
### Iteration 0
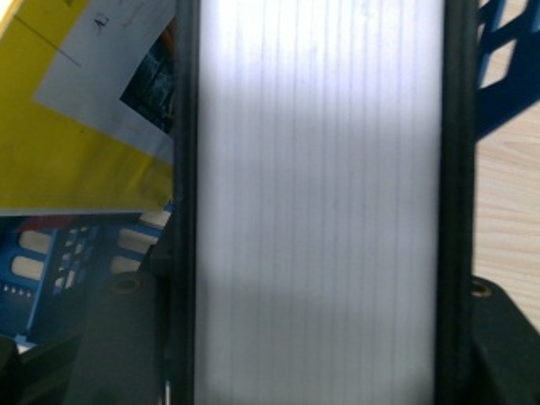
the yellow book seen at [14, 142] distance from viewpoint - 106 mm

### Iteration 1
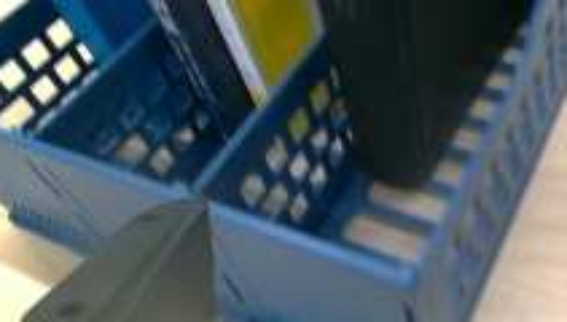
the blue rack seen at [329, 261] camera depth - 170 mm
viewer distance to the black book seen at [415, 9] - 216 mm
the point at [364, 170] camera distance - 293 mm
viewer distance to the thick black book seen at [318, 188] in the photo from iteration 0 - 60 mm
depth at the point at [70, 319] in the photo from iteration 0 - 262 mm
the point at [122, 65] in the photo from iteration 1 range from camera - 274 mm
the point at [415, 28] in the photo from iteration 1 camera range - 221 mm
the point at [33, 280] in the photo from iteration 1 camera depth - 317 mm
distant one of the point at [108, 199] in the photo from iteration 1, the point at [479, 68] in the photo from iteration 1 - the point at [479, 68] in the photo from iteration 1
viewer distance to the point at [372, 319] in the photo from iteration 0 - 61 mm
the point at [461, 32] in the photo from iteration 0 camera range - 58 mm
